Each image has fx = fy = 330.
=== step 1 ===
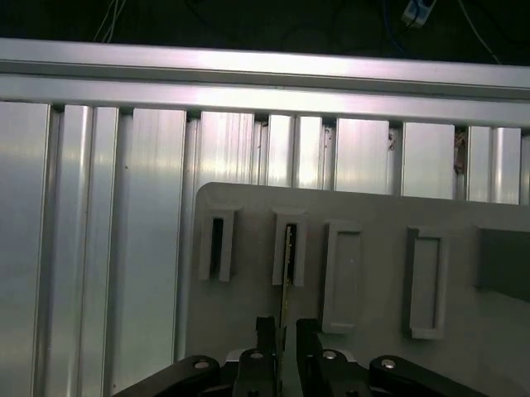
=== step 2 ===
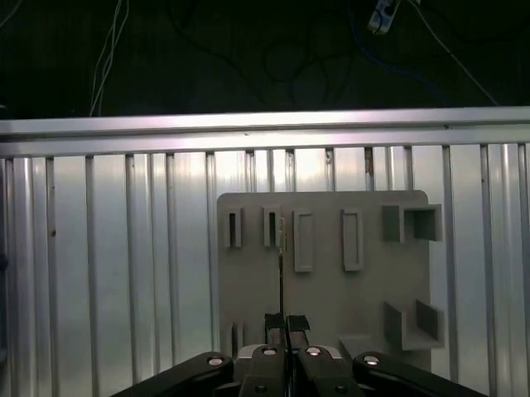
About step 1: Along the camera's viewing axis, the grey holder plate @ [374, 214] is 18.3 cm out.
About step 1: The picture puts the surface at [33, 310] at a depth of 18.7 cm.
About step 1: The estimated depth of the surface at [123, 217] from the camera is 19.2 cm.
